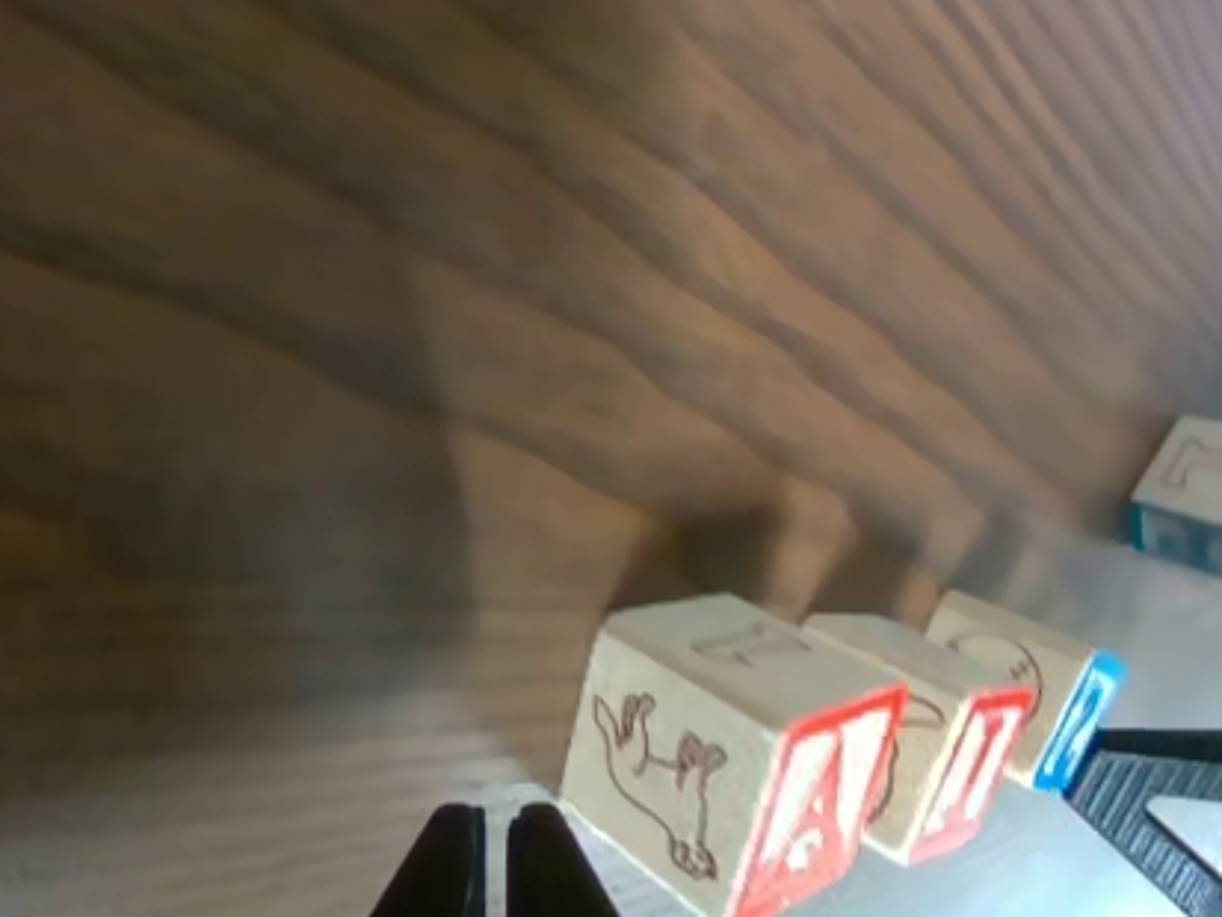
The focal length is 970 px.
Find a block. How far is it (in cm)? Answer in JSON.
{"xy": [735, 720], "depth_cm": 11.1}
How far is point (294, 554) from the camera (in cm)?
9.4
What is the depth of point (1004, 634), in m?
0.19
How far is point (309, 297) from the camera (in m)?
0.09
